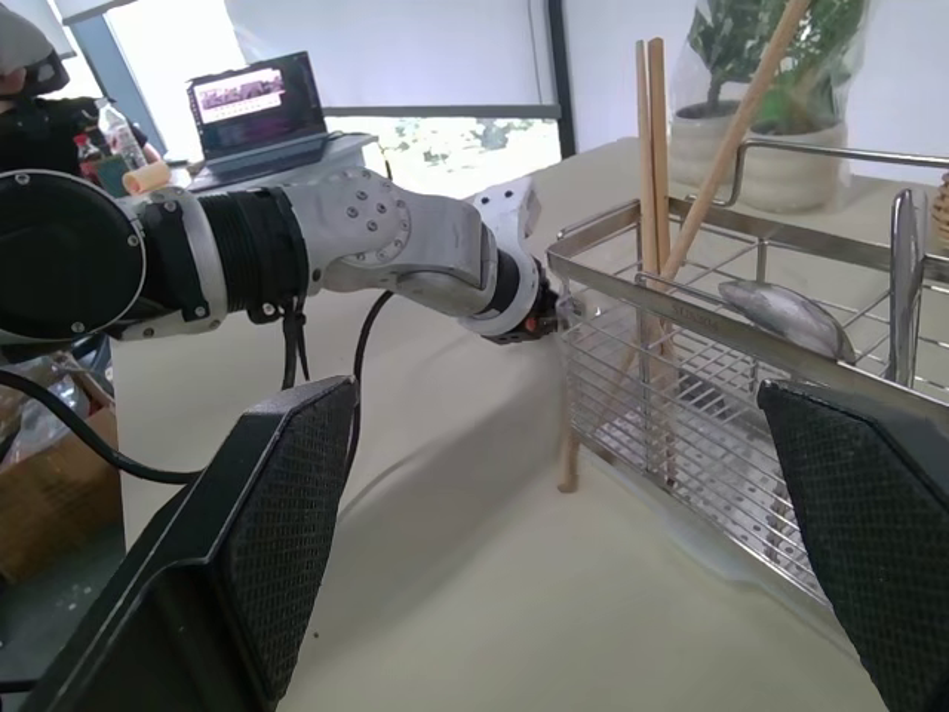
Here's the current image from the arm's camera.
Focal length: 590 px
will need to grip the metal spoon, how wide is it
(in centimeters) Number only.
=> 1.6
